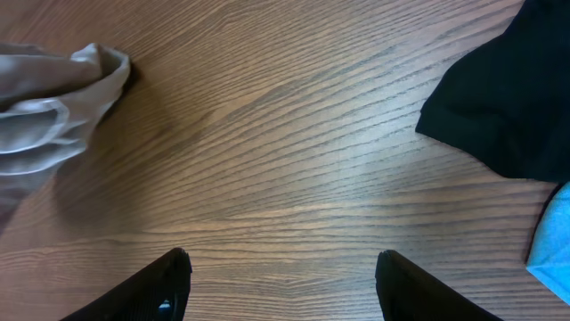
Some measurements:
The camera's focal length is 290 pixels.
The side of the gripper that the black garment near (495, 111) is on is the right.
For the fingertips to be even with the black garment near (495, 111), the arm must advance 5.2 inches.
The gripper's vertical error to the black garment near (495, 111), expressed in its own frame, is 0.7 inches up.
